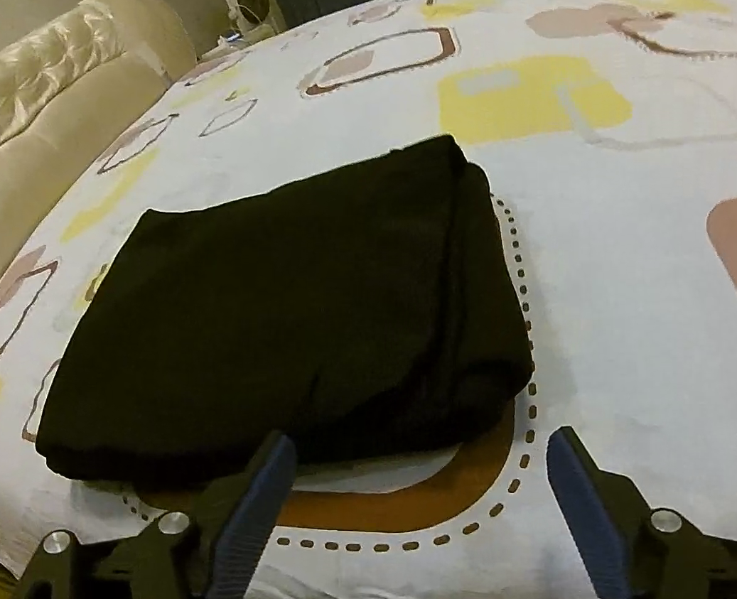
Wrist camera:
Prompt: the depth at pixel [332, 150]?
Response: 42 centimetres.

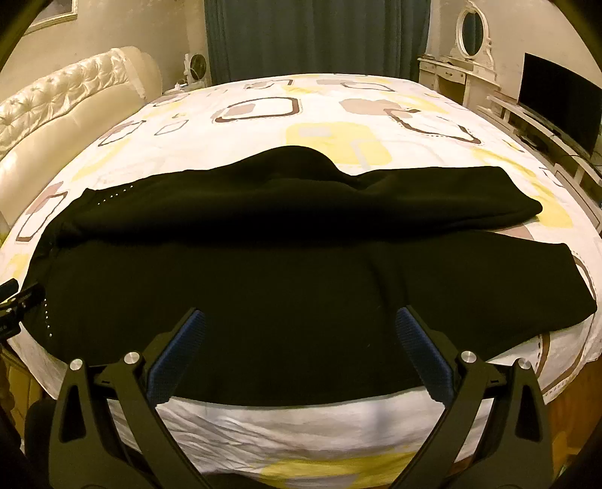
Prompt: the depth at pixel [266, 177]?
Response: 26 centimetres.

